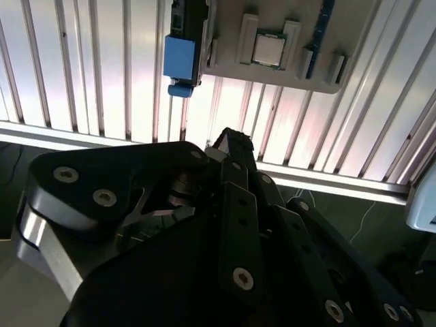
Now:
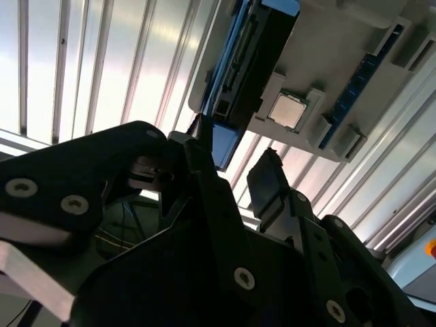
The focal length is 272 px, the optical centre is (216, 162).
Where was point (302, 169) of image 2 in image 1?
[301, 109]
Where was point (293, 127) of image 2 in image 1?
[277, 64]
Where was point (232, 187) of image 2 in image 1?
hidden
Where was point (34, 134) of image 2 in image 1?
[57, 125]
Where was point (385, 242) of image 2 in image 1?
[407, 174]
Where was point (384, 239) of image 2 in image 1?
[405, 170]
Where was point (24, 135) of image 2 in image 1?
[50, 127]
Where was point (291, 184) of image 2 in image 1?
[293, 127]
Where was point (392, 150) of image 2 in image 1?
[387, 70]
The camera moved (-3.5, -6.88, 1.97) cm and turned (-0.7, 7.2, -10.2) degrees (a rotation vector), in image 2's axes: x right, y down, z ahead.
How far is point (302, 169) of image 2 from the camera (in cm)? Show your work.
In image 1: (301, 109)
Lens distortion: small
Without the rotation = (301, 109) rotated by (0.7, -7.2, 10.2) degrees = (273, 120)
Disparity in y = 120 - 169 = -49 px
Pixels from centre = 120 - 162 = -42 px
Depth = (focal length * move down - pixels from centre * move ahead) / disparity = (272 * (-6.88) - (-42) * 1.97) / (-49) = (-1871.36 - (-82.74)) / (-49) = -1788.62 / (-49) = 36.5 cm
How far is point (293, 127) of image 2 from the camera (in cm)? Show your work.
In image 1: (277, 64)
Lens distortion: small
Without the rotation = (277, 64) rotated by (0.7, -7.2, 10.2) degrees = (258, 72)
Disparity in y = 72 - 127 = -55 px
Pixels from centre = 72 - 162 = -90 px
Depth = (focal length * move down - pixels from centre * move ahead) / disparity = (272 * (-6.88) - (-90) * 1.97) / (-55) = (-1871.36 - (-177.3)) / (-55) = -1694.06 / (-55) = 30.8 cm
